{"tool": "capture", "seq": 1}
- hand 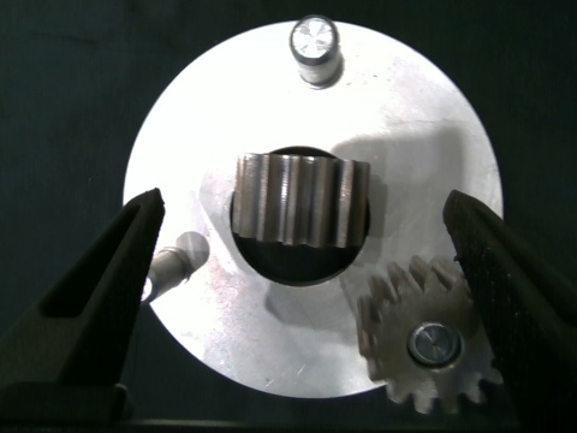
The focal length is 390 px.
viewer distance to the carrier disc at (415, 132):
13.1 cm.
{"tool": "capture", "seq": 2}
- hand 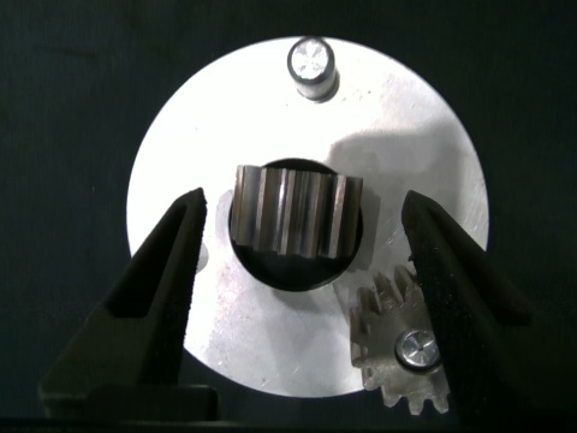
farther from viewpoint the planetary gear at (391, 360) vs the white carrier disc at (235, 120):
The white carrier disc.
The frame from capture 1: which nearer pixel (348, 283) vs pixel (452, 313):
Pixel (452, 313).
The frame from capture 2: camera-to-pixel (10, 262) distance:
17.0 cm.
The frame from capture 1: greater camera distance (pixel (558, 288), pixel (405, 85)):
Pixel (405, 85).
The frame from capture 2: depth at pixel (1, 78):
16.1 cm.
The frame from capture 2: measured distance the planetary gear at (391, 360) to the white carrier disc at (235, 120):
9.6 cm.
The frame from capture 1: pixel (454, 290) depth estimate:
10.9 cm.
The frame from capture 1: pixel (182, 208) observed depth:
14.4 cm.
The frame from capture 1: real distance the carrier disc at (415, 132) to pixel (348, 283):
5.6 cm.
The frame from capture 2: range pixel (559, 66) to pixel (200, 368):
17.8 cm.
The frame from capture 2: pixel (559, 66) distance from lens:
13.8 cm.
